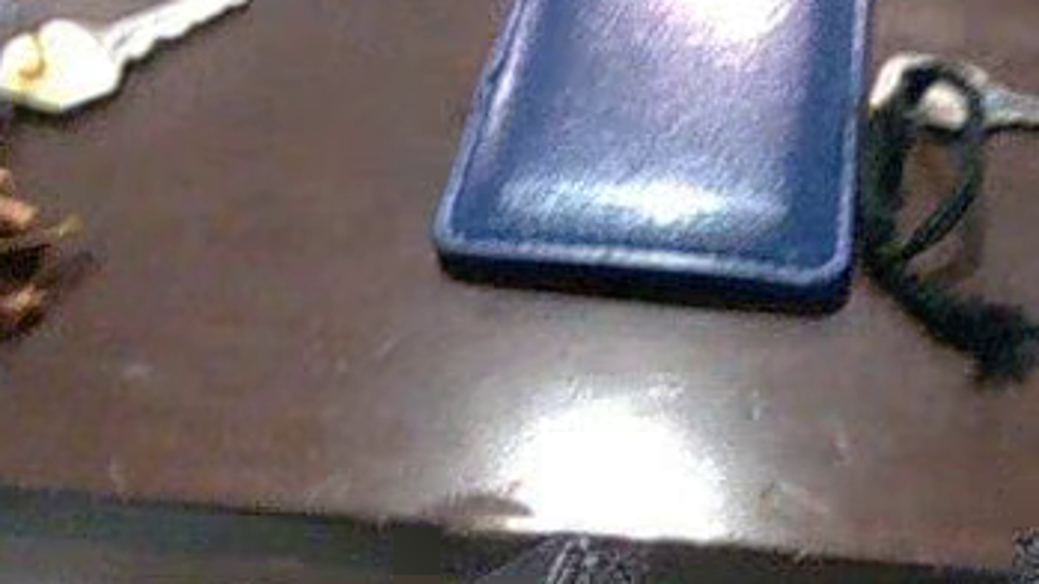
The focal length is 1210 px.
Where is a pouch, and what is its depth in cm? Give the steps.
Location: (665, 90)
Endpoints: (482, 80), (861, 115)
Apparent size = √((861 − 482)² + (115 − 80)²) = 381 px
Real size ≈ 6.9 cm
Depth = focal length × real size / apparent size = 1210 × 6.9 / 381 = 21.9 cm
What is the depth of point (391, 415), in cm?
18.9
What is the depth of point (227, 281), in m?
0.204
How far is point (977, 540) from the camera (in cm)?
17.6
